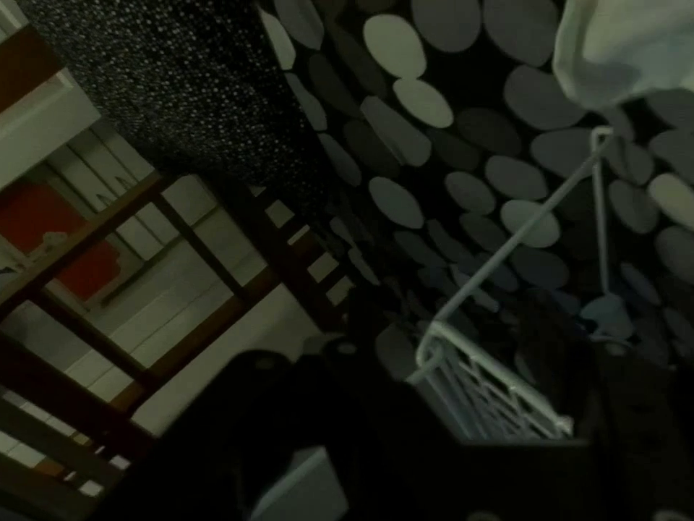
- What margin of depth does the spot at (28, 210) have over the spot at (590, 166) in cm?
= 152.1
- What margin of depth does the spot at (340, 207) have over the spot at (475, 184) in cm?
= 37.1
- What margin of depth does the spot at (82, 466) have over the spot at (361, 114) in cm?
= 48.6
- What distance separates the spot at (656, 89) from the camera in cm?
= 27.4
